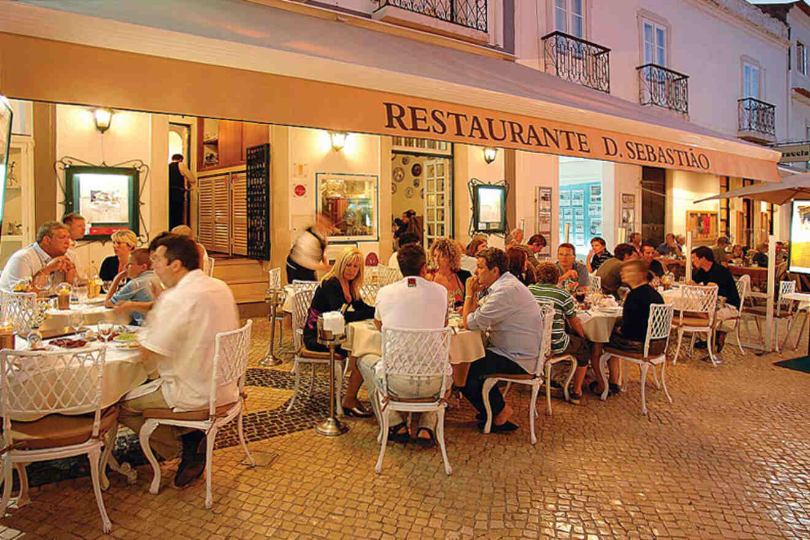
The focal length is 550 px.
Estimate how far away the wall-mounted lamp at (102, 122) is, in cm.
737.9
